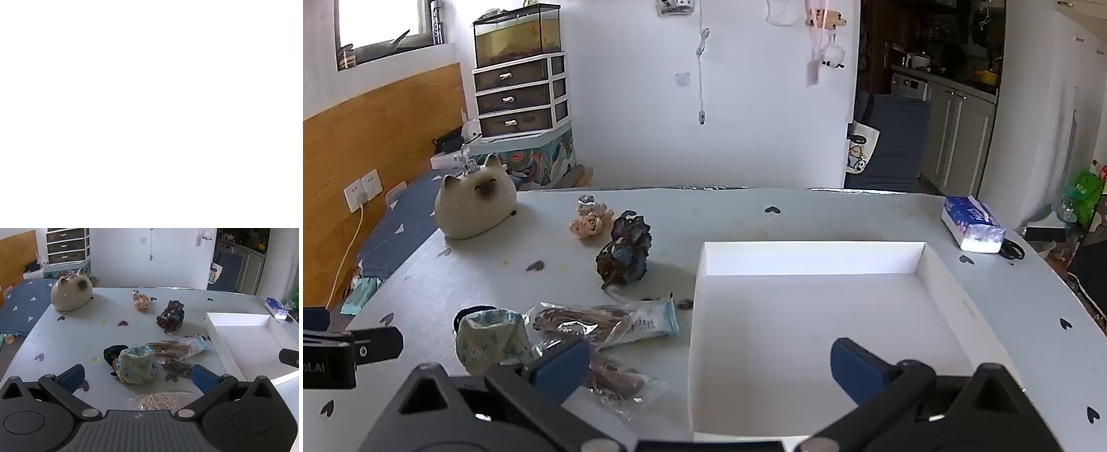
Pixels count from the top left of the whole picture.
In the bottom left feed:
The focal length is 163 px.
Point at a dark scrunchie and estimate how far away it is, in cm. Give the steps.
Pixel: (170, 317)
Opposite edges: (163, 328), (183, 304)
Apparent size = sqrt((183 - 163)**2 + (328 - 304)**2) = 31 px
Physical size ~ 9.4 cm
Depth = focal length * physical size / apparent size = 163 * 9.4 / 31 = 49.4 cm
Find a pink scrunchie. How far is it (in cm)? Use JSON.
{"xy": [140, 301], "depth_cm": 54.4}
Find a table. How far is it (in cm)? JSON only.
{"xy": [69, 330], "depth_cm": 46.5}
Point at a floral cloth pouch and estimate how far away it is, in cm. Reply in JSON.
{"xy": [137, 366], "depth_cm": 30.2}
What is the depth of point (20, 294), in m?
0.819
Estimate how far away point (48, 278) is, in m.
1.013
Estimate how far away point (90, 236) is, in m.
1.222
